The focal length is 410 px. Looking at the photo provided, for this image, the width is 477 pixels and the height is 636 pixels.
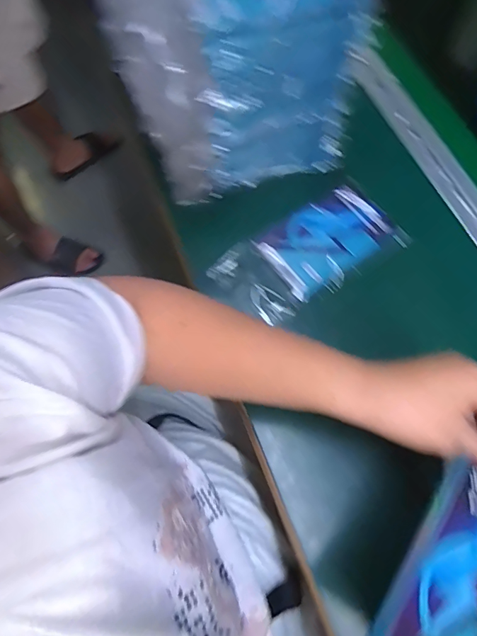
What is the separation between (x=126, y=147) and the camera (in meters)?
1.401

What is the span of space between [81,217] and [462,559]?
1.573 metres

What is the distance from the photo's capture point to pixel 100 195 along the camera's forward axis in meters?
1.502

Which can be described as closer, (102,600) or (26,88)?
(102,600)

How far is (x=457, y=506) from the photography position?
0.832 feet

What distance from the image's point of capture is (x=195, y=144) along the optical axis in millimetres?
396

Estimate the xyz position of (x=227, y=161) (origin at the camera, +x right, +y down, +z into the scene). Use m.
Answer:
(-0.011, -0.158, 0.411)

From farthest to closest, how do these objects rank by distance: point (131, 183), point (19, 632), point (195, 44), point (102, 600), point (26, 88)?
1. point (131, 183)
2. point (26, 88)
3. point (195, 44)
4. point (102, 600)
5. point (19, 632)

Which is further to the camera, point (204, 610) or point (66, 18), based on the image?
point (66, 18)

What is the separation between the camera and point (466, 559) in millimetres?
251

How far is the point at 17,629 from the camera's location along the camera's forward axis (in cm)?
16.2

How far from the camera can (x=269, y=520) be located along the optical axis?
0.410 metres

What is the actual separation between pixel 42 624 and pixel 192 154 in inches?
14.86

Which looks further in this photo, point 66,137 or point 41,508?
point 66,137

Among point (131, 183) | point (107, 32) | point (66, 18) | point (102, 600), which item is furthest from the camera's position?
point (131, 183)

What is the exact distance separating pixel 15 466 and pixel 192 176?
335 millimetres

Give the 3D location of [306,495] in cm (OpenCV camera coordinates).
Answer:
(7.3, 19.0, 43.9)

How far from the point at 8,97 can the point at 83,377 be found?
0.786 metres

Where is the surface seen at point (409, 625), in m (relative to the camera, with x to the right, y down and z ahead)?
(0.097, 0.173, 0.231)

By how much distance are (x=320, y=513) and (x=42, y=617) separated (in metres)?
0.318

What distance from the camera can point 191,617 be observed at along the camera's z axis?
0.236 m

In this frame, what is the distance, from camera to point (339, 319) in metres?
0.481

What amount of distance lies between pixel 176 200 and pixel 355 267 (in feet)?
0.681
